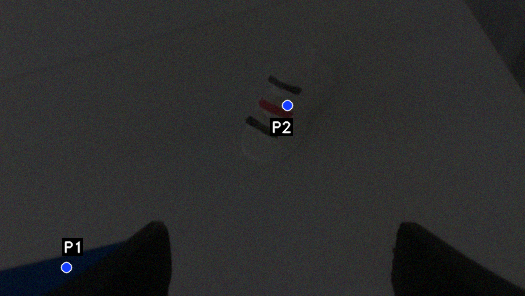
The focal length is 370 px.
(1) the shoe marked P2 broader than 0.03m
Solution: Yes
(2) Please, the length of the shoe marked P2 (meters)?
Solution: About 0.126m
